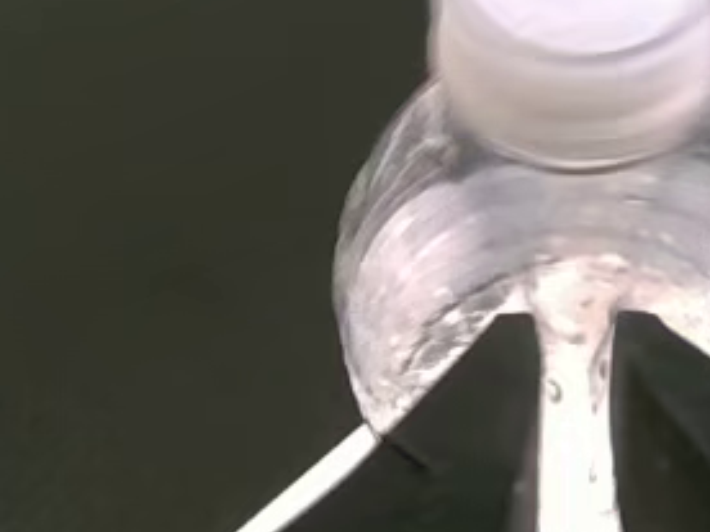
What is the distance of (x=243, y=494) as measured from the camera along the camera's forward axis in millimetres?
315

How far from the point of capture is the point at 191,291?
346 mm

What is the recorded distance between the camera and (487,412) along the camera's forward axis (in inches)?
3.09

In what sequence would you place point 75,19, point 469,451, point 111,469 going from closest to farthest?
point 469,451
point 111,469
point 75,19

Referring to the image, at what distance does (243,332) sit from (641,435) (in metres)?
0.259

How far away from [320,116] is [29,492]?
15.6cm

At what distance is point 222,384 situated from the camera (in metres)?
0.331

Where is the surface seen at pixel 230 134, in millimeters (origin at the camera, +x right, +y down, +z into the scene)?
(-44, -48, 370)

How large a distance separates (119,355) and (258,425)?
0.175 ft

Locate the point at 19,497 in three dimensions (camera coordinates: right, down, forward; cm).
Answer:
(-10.1, 7.0, 32.6)

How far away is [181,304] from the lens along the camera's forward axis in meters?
0.345

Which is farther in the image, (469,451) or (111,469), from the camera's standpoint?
(111,469)

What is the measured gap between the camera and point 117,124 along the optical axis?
379mm

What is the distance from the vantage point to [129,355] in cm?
34.0

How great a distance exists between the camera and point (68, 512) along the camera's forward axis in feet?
1.056

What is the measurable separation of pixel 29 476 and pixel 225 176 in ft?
0.380

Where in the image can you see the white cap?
[587,24]
